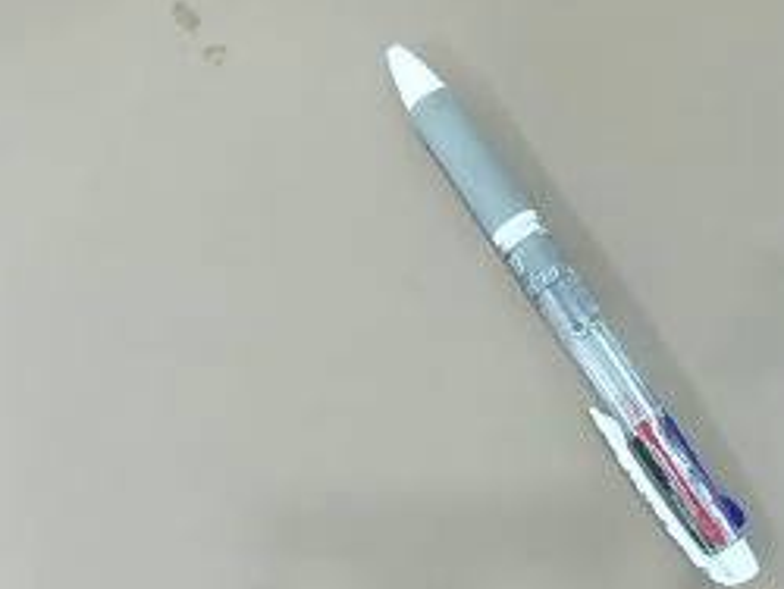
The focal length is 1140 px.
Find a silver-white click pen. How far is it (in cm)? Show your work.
Pixel: (572, 311)
Edge pixels: (387, 62), (745, 580)
Size in the image = sqrt((745 - 387)^2 + (580 - 62)^2) = 630 px
Actual size ≈ 13.8 cm
Depth = focal length * actual size / size in the image = 1140 * 13.8 / 630 = 25.0 cm
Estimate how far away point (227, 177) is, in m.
0.261
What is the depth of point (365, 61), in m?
0.260
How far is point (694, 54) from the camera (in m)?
0.249
